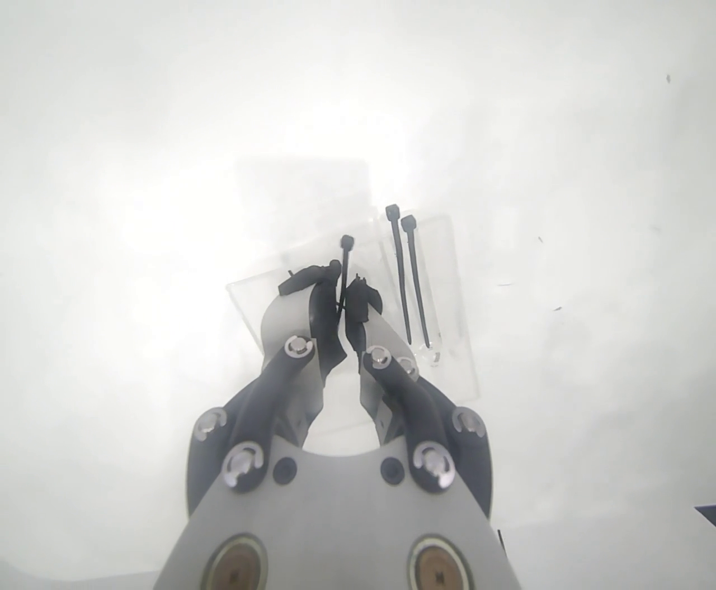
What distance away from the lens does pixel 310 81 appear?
0.374ft

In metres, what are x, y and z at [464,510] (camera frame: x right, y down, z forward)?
(0.025, 0.046, 0.053)

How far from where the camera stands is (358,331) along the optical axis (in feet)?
0.36

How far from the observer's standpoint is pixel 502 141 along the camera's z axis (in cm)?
12.1

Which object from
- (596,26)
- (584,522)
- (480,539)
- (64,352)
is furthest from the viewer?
(584,522)

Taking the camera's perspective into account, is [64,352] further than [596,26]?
Yes

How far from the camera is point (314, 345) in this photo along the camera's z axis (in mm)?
93

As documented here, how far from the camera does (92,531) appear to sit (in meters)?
0.23

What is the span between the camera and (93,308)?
155 mm

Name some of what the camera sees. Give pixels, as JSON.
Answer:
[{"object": "zip tie", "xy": [347, 246]}]

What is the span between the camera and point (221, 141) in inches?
4.85

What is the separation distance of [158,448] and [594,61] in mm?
352

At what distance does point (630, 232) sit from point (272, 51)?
203 millimetres

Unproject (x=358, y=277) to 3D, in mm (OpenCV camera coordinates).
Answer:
(8, -9, 143)

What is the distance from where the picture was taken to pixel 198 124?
0.396 ft

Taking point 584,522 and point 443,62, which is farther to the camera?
point 584,522

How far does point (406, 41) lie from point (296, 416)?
0.16 m

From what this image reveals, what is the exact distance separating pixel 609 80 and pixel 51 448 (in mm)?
422
